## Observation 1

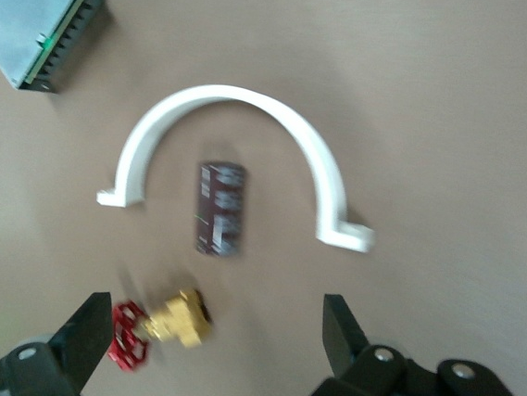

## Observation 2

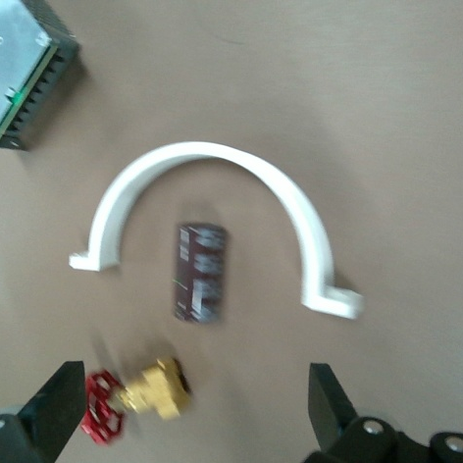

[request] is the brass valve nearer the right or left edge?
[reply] Left
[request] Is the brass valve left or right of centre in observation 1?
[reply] Left
